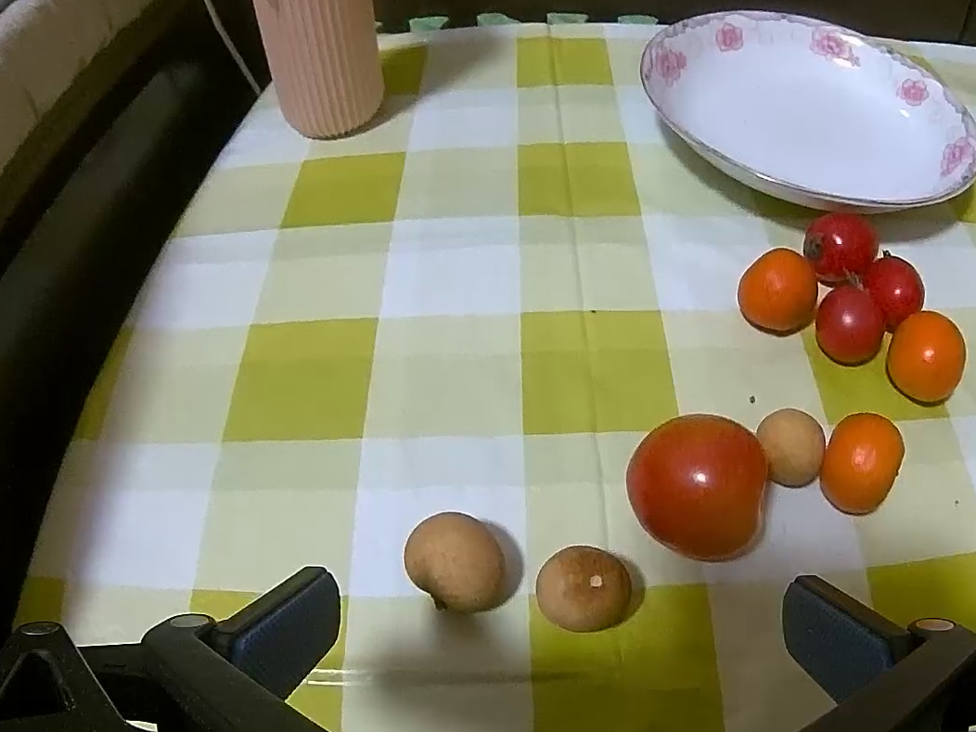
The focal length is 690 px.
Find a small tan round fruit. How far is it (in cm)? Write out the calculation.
Location: (791, 446)
Edges: (782, 409), (806, 485)
Size in the image = √((806 - 782)² + (485 - 409)²) = 80 px
Real size ≈ 2.6 cm
Distance from the camera = focal length × real size / size in the image = 690 × 2.6 / 80 = 22.4 cm
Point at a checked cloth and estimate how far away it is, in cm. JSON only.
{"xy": [420, 314], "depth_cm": 26.5}
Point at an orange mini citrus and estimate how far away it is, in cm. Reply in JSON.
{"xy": [863, 463], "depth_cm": 20.3}
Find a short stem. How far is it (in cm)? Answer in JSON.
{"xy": [439, 603], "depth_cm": 19.2}
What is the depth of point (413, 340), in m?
0.26
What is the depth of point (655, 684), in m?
0.19
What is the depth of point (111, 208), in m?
0.27
